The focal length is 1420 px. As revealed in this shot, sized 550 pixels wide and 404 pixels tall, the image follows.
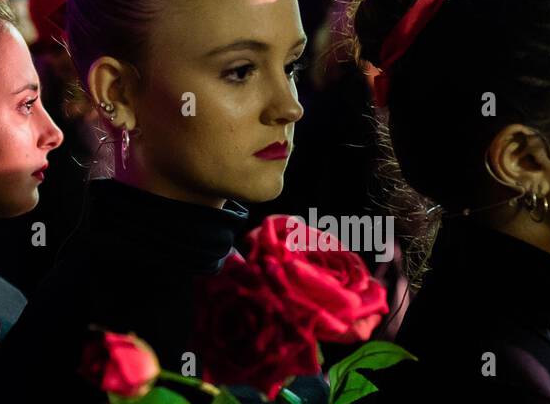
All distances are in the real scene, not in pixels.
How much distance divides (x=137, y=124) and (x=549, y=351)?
0.62m

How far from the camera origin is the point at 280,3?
73.5 inches

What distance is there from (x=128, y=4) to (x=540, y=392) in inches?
28.9

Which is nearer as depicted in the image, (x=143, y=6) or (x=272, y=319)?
(x=272, y=319)

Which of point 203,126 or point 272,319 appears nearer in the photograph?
point 272,319

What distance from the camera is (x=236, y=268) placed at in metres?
1.57

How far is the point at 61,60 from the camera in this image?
139 inches

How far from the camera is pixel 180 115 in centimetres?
184

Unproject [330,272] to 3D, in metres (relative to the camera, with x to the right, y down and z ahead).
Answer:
(0.06, 0.08, 1.60)

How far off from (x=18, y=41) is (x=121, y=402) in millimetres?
992

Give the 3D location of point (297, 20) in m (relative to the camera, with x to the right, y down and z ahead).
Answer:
(0.03, -0.24, 1.88)

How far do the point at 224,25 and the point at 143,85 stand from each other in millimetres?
137

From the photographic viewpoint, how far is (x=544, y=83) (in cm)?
176

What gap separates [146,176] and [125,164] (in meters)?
0.05

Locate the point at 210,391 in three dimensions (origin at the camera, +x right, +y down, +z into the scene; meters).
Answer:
(-0.07, 0.21, 1.57)

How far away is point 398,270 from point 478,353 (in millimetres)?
2531

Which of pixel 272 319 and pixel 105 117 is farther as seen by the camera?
pixel 105 117

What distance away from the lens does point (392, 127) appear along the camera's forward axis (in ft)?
6.18

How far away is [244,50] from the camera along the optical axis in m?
1.84

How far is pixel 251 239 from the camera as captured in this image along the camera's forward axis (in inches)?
62.9

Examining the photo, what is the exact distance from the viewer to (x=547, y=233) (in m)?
1.80
